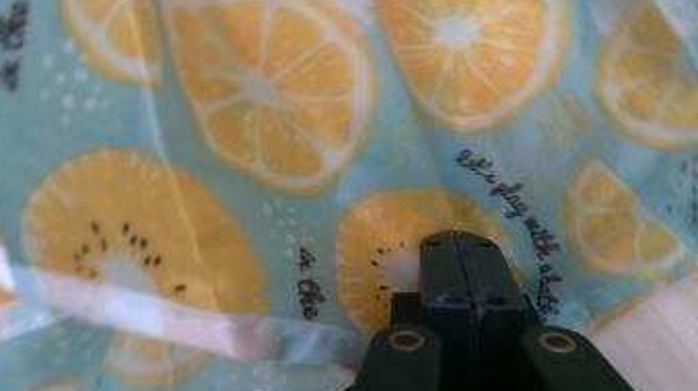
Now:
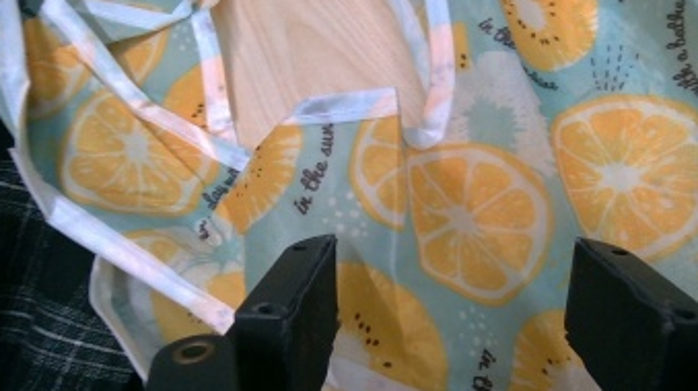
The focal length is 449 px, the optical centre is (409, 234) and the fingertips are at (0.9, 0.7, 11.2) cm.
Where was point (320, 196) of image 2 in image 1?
[29, 56]
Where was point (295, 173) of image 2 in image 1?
out of view
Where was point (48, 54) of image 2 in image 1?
out of view
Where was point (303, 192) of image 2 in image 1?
[4, 54]
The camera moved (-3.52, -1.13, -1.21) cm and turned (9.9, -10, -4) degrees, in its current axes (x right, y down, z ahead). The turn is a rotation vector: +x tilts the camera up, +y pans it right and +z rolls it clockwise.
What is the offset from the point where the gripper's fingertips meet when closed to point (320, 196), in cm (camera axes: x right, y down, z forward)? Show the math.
Match in image 1: (29, 56)
Lens distortion: small
Without the rotation = (29, 56) rotated by (-9.9, 10, 4) degrees = (170, 136)
Disparity in x = 170 - 320 = -150 px
Pixels from centre = 170 - 409 = -239 px
Depth = (focal length · move right - pixels from centre · move ahead) / disparity = (449 · (-3.52) - (-239) · (-1.21)) / (-150) = (-1580.48 - 289.19) / (-150) = -1869.67 / (-150) = 12.5 cm
Right of the camera = (x - centre x) · depth / focal length = (320 - 409) · 12.5 / 449 = -2.5 cm
Down from the camera = (y - centre y) · depth / focal length = (196 - 234) · 12.5 / 449 = -1.1 cm
Offset = (right, down, depth) - fingertips = (-2.5, -1.1, 12.5) - (0.9, 0.7, 11.2) = (-3.4, -1.8, 1.3) cm
Between the fingers? no
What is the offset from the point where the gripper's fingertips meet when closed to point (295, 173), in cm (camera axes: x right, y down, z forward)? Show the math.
Match in image 1: out of view, so can't triangulate
Depth ≈ 12.9 cm
Right of the camera = (x - centre x) · depth / focal length = (295 - 409) · 12.9 / 449 = -3.3 cm
Down from the camera = (y - centre y) · depth / focal length = (173 - 234) · 12.9 / 449 = -1.8 cm
Offset = (right, down, depth) - fingertips = (-3.3, -1.8, 12.9) - (0.9, 0.7, 11.2) = (-4.2, -2.5, 1.7) cm
Between the fingers? no
